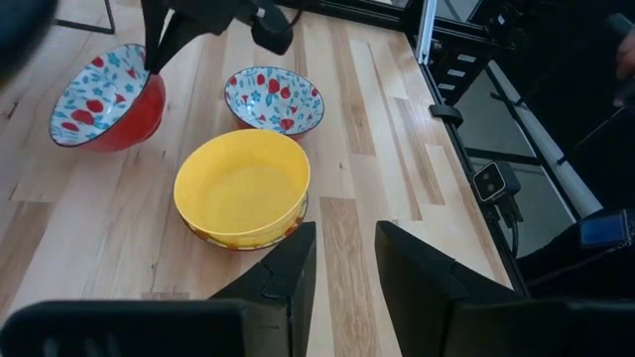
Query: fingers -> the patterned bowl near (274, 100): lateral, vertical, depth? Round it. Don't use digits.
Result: Seven centimetres to the left, then one centimetre up, then thirty-five centimetres forward.
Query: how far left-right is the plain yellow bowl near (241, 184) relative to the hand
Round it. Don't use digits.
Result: Nine centimetres to the left.
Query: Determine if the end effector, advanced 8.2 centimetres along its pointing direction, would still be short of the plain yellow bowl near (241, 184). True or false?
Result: True.
